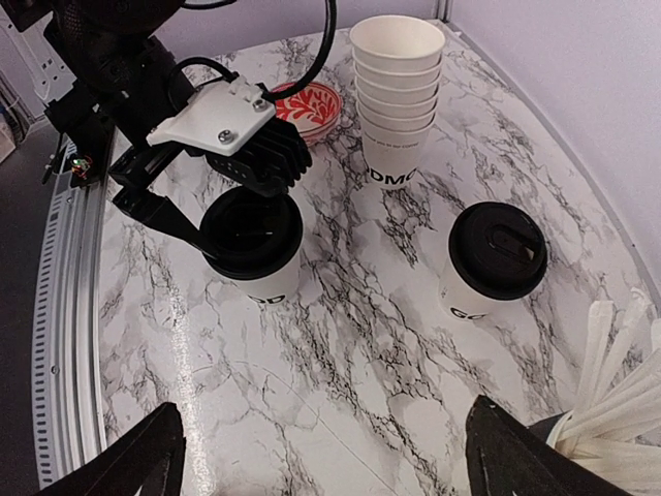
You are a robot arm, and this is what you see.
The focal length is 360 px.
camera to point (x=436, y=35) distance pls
286mm
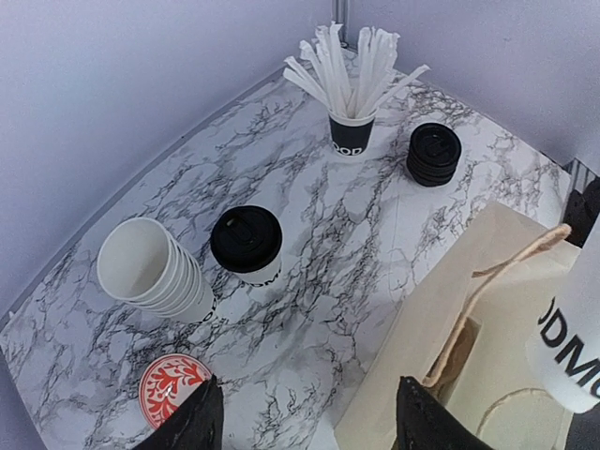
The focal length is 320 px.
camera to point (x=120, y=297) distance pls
258mm
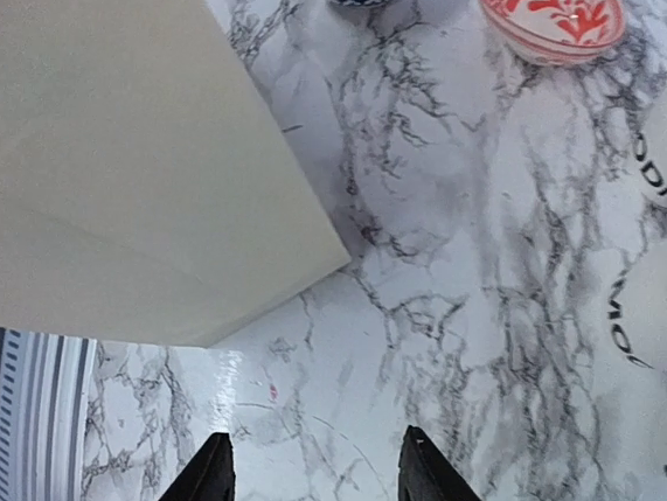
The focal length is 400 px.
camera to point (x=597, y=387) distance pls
201mm
